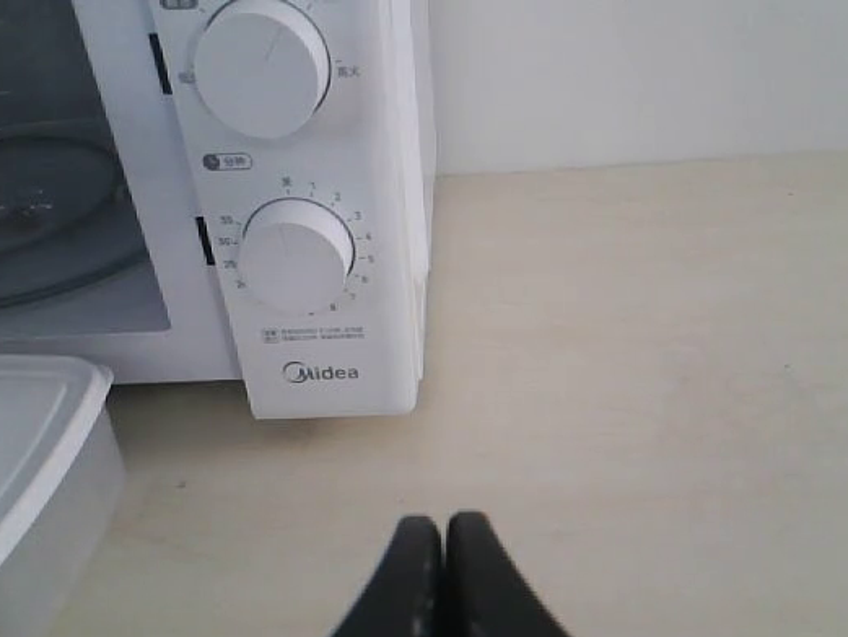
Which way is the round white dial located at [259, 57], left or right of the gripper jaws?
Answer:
left
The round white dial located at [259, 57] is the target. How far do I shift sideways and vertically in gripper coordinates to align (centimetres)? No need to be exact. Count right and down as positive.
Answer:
-6, -7
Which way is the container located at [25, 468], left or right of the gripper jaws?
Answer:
left
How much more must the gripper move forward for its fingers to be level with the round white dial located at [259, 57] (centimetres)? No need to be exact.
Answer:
19
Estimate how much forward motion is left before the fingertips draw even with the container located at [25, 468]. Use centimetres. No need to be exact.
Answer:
18
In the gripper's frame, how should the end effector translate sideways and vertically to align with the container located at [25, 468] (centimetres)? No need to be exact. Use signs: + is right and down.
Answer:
-16, 8
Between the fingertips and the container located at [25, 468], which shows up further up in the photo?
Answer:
the container located at [25, 468]
